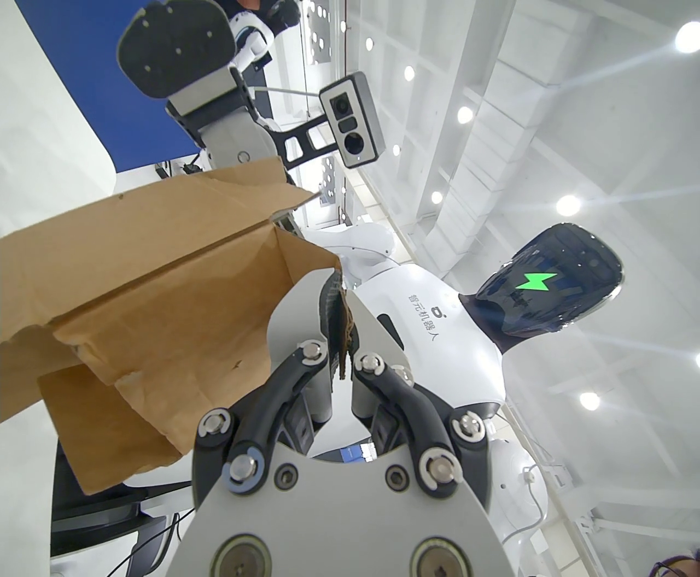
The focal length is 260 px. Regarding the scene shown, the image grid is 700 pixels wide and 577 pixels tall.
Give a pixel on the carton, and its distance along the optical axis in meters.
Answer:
[164, 283], 0.090 meters

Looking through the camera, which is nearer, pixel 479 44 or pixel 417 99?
pixel 479 44

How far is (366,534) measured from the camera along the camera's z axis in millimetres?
49

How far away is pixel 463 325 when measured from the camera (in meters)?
0.399

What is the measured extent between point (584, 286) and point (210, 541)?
551 millimetres

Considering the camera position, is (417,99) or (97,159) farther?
(417,99)

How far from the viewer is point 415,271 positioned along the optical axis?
0.469m

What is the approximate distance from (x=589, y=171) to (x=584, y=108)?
842 mm

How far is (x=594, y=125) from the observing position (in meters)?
3.172

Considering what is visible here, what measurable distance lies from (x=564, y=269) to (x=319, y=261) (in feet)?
1.623

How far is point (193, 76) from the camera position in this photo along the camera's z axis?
13.5cm

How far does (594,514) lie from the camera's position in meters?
3.749

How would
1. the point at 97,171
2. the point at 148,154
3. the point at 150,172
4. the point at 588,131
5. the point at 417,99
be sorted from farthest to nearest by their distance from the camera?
the point at 417,99, the point at 588,131, the point at 150,172, the point at 148,154, the point at 97,171

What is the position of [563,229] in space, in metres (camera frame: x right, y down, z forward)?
(0.377, -0.111, 0.425)

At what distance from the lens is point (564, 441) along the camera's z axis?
422.6cm

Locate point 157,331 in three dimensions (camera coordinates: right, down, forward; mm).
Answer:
(-65, 13, 91)

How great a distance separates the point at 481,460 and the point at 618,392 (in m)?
5.374

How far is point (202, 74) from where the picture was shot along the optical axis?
0.444 ft
